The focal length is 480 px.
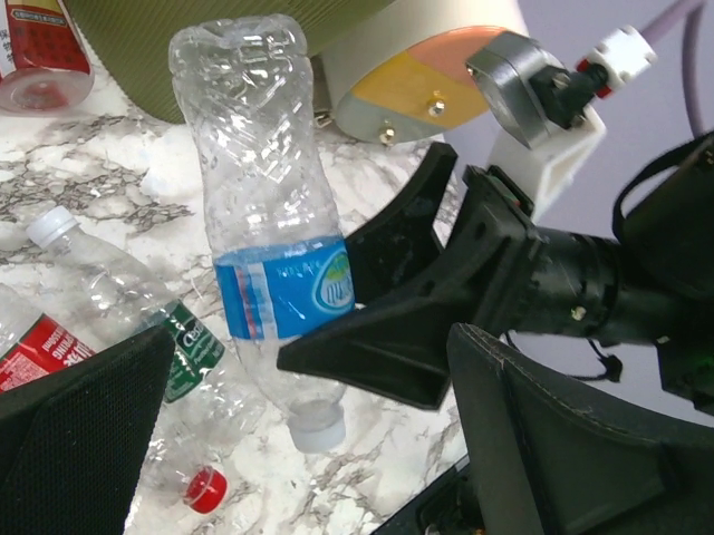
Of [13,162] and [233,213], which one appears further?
[13,162]

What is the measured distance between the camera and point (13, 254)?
343mm

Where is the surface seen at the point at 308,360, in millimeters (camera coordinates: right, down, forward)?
(-23, 44, 226)

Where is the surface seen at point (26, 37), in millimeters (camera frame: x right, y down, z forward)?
(-232, -161, 325)

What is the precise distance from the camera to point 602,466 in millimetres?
71

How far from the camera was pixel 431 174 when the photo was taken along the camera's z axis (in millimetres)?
257

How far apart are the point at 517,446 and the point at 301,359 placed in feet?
0.455

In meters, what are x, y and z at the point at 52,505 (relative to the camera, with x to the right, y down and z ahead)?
(-0.053, 0.041, 0.080)

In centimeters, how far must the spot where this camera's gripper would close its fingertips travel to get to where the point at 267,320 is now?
8.0

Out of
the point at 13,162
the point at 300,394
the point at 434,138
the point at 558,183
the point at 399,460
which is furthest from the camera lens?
the point at 434,138

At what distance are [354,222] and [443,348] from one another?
17.18 inches

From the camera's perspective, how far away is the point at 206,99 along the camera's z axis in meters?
0.211

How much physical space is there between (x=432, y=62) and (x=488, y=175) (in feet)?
1.049

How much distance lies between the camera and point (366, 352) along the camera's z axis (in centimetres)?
22.5

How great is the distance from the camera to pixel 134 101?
0.447m

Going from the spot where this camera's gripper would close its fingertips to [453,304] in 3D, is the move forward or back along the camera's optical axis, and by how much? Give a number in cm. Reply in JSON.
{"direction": "forward", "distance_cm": 6.0}

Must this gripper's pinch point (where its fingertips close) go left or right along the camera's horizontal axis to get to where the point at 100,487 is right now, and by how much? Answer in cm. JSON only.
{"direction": "left", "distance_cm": 3.9}

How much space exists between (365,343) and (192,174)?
1.087ft

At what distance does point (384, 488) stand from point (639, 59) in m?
0.511

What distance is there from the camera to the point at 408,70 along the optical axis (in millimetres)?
523

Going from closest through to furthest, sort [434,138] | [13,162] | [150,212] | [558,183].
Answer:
[558,183] → [13,162] → [150,212] → [434,138]

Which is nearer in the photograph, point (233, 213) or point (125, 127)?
point (233, 213)

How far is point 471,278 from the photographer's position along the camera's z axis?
203 mm

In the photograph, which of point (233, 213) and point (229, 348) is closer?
point (233, 213)

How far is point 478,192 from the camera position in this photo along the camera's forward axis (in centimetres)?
22.9

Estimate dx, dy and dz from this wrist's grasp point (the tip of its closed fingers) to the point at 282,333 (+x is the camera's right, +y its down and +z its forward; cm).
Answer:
(-2.0, 1.1, 7.6)

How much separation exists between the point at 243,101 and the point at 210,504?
0.303 metres
